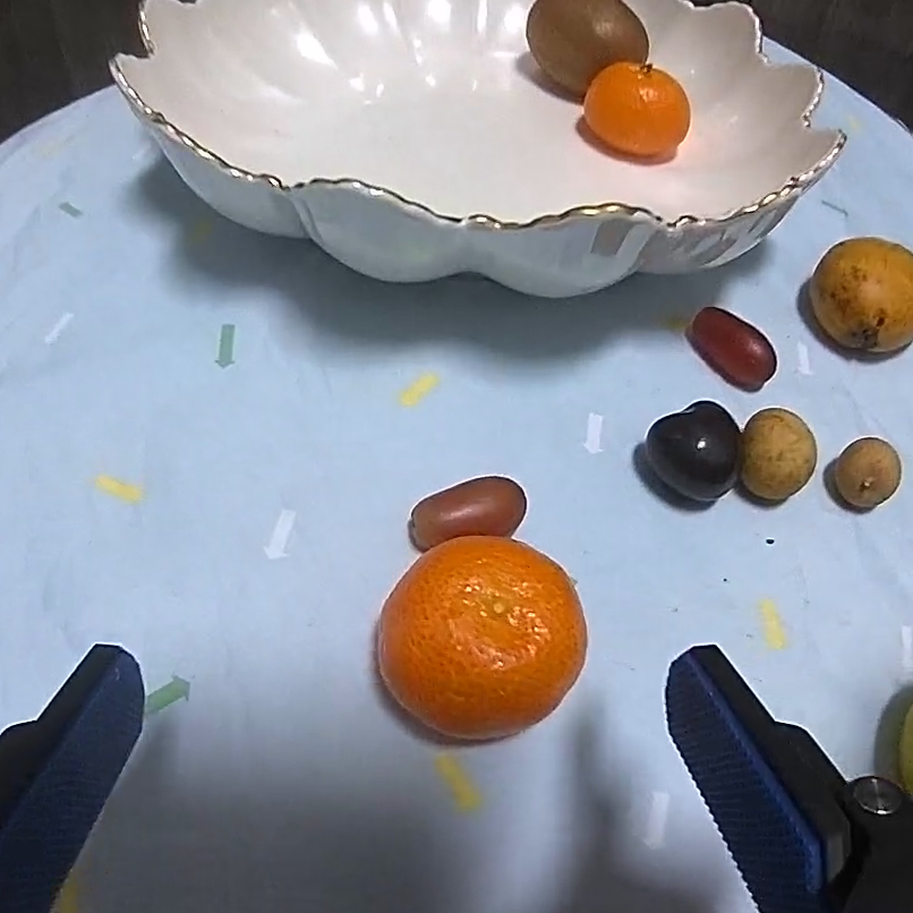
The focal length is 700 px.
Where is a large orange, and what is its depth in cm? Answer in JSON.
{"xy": [479, 639], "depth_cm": 13.4}
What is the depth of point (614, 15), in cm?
26.7
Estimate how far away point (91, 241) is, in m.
0.244
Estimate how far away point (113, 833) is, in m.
0.135
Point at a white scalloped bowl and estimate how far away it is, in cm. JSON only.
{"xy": [366, 65], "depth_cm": 31.1}
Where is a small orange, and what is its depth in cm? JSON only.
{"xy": [636, 108], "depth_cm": 25.4}
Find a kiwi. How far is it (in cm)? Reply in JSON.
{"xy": [587, 34], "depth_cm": 27.0}
